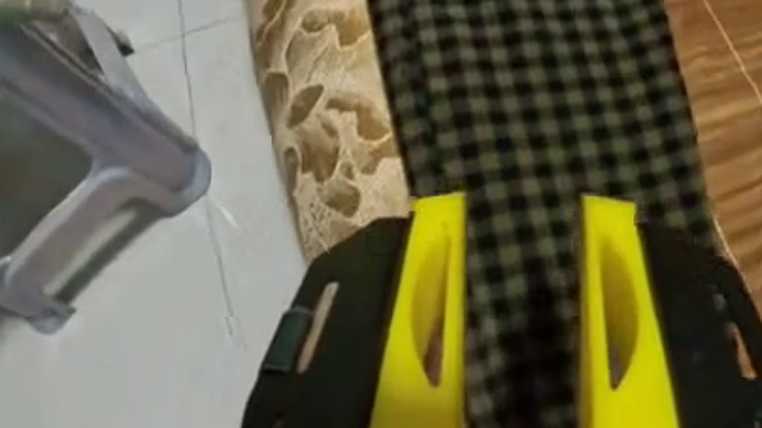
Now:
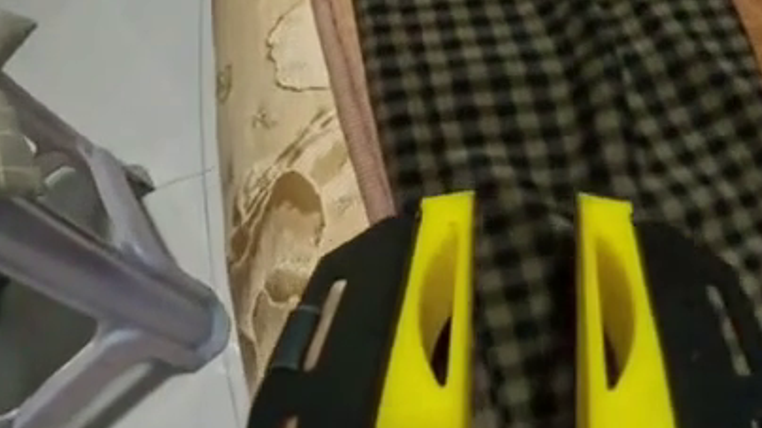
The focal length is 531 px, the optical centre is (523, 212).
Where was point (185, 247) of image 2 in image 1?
[167, 102]
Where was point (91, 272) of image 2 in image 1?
[88, 105]
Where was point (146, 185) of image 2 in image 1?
[127, 47]
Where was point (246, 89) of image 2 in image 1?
out of view
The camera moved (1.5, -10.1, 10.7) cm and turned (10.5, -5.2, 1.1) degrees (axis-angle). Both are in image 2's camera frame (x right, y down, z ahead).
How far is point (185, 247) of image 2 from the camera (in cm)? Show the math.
Match in image 1: (167, 102)
Lens distortion: too large to triangulate
Depth ≈ 93.0 cm
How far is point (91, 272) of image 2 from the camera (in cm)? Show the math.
Match in image 1: (88, 105)
Lens distortion: too large to triangulate
Depth ≈ 56.2 cm
